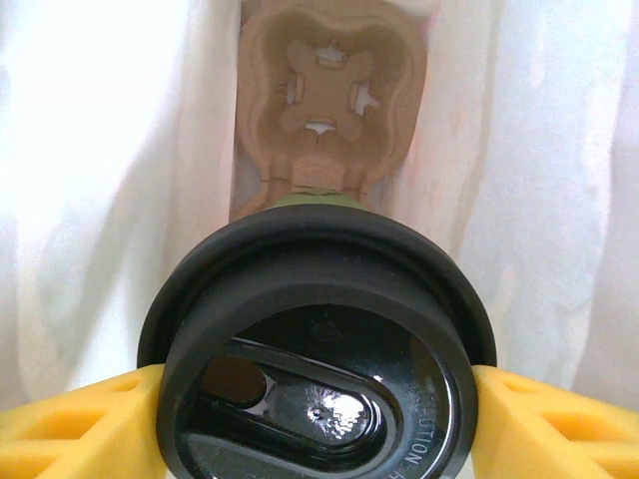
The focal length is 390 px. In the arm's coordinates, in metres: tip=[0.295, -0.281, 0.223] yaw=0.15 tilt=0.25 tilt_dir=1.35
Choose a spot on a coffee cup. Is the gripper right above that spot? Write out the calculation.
Coffee cup: pixel (319, 319)
Where the gripper would land: (319, 385)
Offset right in the image ≈ -0.001 m
Offset up in the image ≈ 0.021 m
Image right, in the arm's axes = (cos(yaw), sin(yaw)) = (cos(0.15), sin(0.15)) = (0.989, 0.149)
Image up, in the arm's axes = (-sin(yaw), cos(yaw)) = (-0.149, 0.989)
Move = offset right · image right + offset up · image up = -0.001 · (0.989, 0.149) + 0.021 · (-0.149, 0.989) = (-0.004, 0.021) m
Goal = tip + move = (0.295, -0.281) + (-0.004, 0.021) = (0.291, -0.260) m
Length of the move = √((-0.004)² + 0.021²) = 0.021 m
Lined up (within 0.02 m)? 0.021 ≥ 0.02, so no
